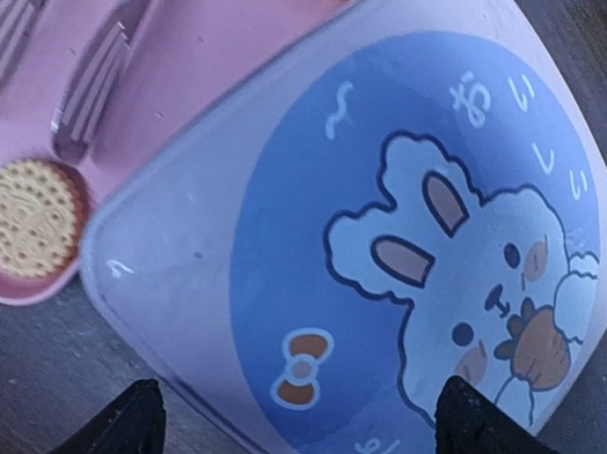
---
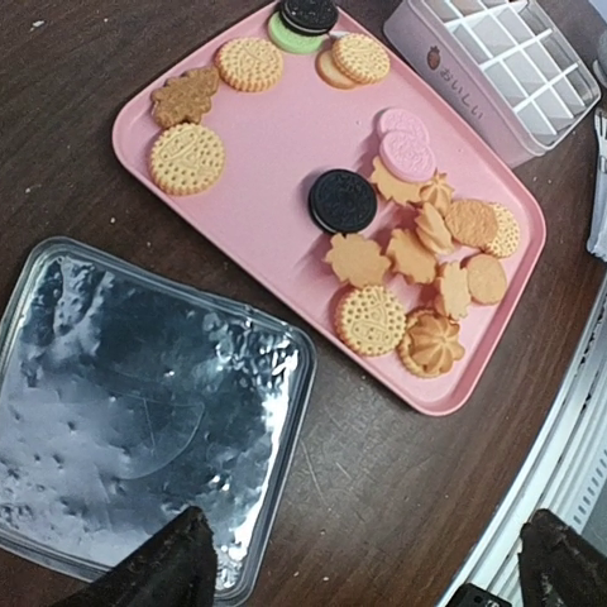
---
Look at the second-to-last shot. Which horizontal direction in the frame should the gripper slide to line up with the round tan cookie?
left

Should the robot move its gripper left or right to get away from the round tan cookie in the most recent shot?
right

